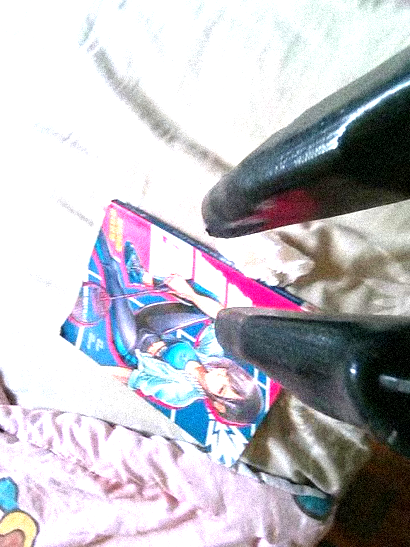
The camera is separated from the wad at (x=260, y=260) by 0.233 metres.
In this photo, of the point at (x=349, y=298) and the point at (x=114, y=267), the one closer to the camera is the point at (x=349, y=298).
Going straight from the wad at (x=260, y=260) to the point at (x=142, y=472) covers 0.203 metres.
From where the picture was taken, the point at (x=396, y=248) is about 0.223 metres away.
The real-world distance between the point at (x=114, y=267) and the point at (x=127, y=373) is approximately 0.093 metres.
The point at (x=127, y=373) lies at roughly 0.295 metres from the camera.
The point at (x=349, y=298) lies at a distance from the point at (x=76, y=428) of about 0.262 metres.
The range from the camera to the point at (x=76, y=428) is 0.310 metres.
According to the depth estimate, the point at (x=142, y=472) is 0.282 metres from the camera.
